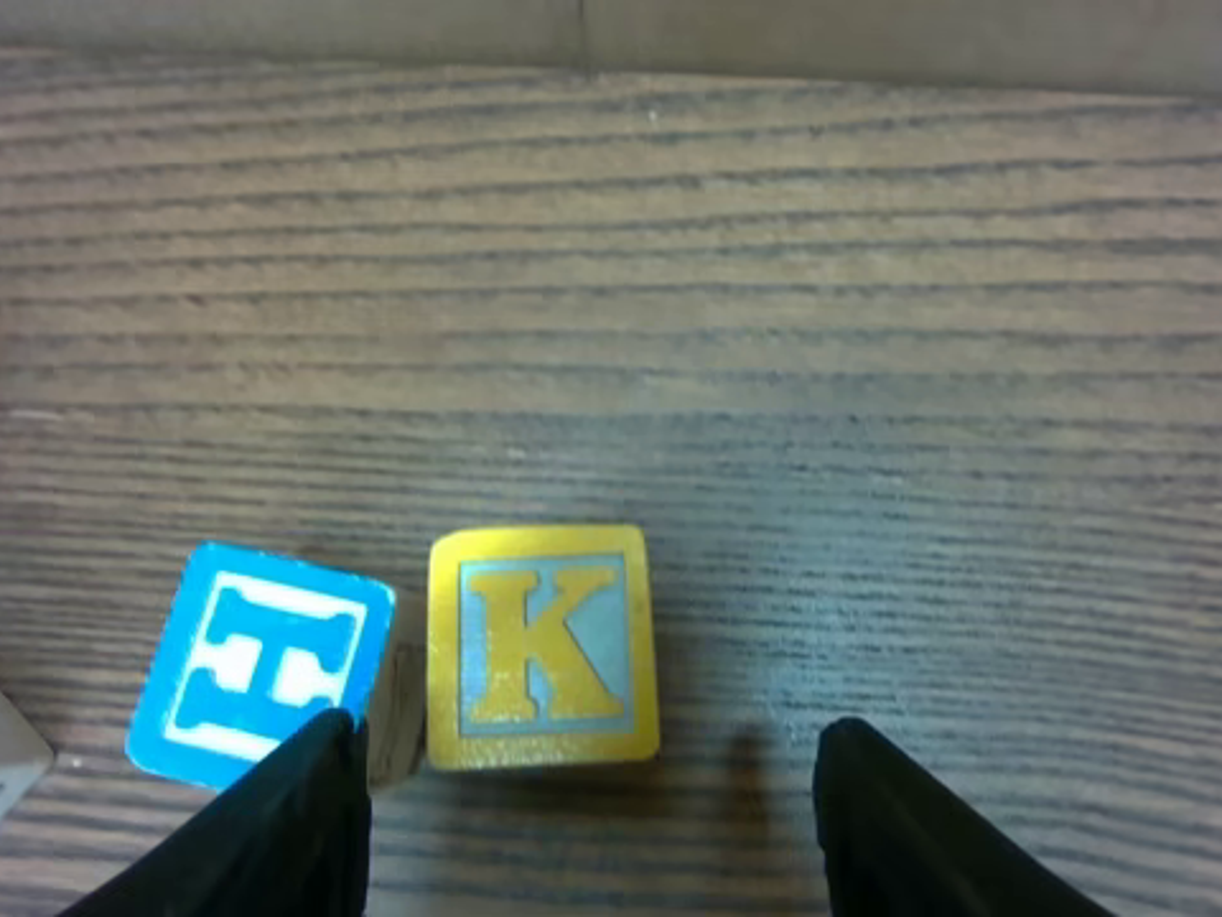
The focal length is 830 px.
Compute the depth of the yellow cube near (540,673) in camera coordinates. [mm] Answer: 108
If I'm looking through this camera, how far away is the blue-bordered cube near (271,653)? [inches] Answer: 4.3
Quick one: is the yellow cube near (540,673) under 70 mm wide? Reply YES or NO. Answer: YES.
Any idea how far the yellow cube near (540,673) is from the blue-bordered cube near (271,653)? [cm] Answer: 3.6
